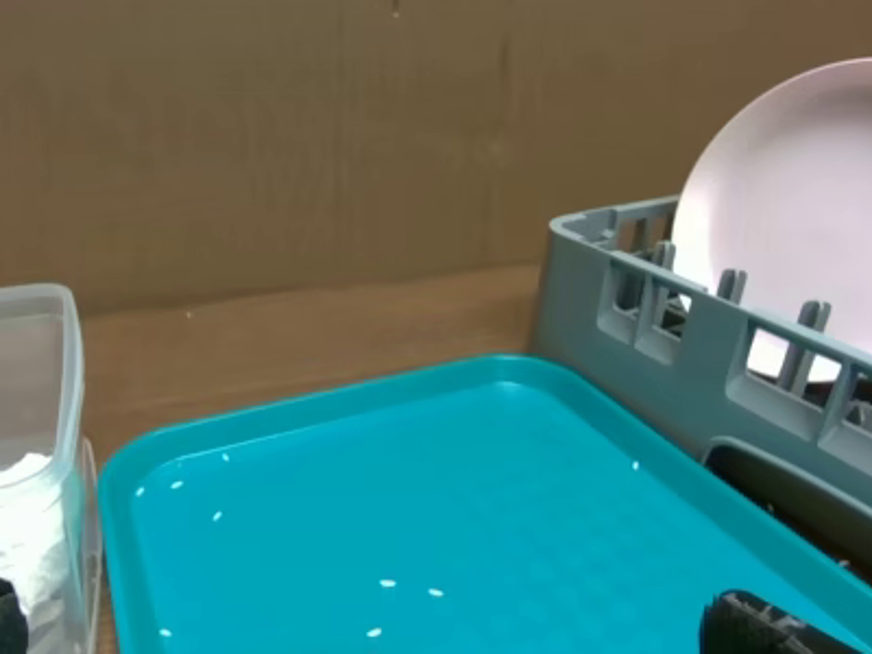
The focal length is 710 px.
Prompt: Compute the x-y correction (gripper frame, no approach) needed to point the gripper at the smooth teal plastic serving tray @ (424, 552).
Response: 2.8 centimetres to the right and 15.8 centimetres down

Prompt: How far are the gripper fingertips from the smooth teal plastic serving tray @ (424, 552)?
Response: about 25.4 centimetres

